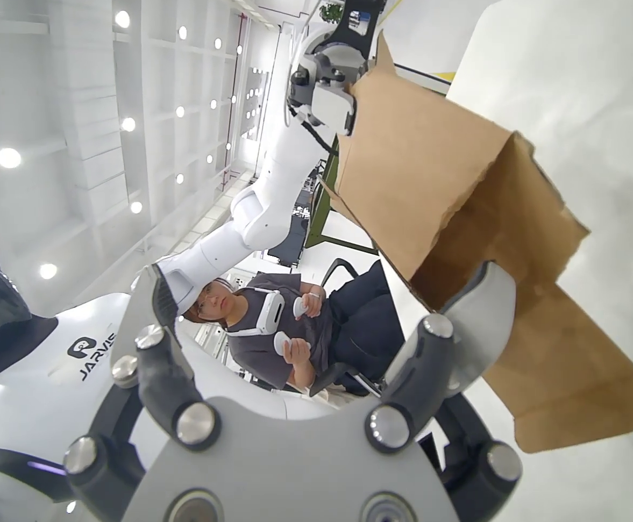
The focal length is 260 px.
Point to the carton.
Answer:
(425, 190)

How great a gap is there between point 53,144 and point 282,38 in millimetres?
5363

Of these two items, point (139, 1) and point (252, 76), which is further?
point (252, 76)

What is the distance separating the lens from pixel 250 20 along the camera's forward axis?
18.063 ft

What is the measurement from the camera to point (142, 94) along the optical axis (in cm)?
385.4

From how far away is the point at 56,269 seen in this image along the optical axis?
3.447 metres

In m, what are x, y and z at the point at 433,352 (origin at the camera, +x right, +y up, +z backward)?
(0.034, -0.027, -0.077)

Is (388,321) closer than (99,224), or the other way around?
(388,321)

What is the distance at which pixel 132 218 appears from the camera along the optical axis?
454.3 cm

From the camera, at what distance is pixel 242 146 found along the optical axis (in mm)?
6627

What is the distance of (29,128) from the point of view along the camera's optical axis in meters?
2.646

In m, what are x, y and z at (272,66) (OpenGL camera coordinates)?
(-1.088, 4.833, -5.784)

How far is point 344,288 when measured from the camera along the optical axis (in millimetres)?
973

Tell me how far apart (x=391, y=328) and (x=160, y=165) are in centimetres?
567.7

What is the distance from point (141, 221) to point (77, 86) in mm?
2463

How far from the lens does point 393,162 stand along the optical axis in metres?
0.127

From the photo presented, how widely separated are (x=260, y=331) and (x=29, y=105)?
4.328 m

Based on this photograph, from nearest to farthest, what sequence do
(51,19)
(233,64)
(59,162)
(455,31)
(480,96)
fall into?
(480,96) → (455,31) → (51,19) → (59,162) → (233,64)
